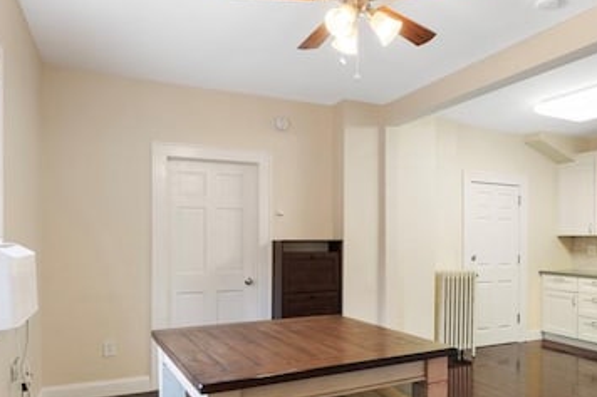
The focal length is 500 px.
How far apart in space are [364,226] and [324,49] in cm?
188

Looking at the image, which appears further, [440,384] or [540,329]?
[540,329]

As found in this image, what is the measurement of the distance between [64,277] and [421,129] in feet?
11.3

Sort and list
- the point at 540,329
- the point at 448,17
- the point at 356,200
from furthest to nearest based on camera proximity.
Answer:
the point at 540,329, the point at 356,200, the point at 448,17

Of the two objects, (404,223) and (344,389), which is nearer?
(344,389)

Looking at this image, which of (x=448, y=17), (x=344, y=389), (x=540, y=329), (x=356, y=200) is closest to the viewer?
(x=344, y=389)

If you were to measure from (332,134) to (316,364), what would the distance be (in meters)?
3.54

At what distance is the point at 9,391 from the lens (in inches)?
101

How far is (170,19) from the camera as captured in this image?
312 centimetres

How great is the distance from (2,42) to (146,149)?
1.78m

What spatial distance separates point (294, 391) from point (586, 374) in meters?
4.02

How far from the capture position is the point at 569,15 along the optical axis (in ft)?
8.67

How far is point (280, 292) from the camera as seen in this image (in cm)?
430

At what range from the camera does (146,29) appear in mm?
3295

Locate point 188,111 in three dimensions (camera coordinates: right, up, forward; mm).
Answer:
(-922, 753, 4482)

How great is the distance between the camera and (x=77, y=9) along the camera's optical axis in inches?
120

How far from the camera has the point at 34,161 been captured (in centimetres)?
367

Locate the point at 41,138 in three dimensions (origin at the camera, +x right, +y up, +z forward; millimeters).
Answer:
(-1880, 446, 3992)

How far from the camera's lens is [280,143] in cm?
476

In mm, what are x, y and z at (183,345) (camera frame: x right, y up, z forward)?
(-418, -554, 1925)

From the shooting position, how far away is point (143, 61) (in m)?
3.89

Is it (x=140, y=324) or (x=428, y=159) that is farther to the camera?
(x=428, y=159)

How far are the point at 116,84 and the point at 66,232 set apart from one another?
1.24 metres
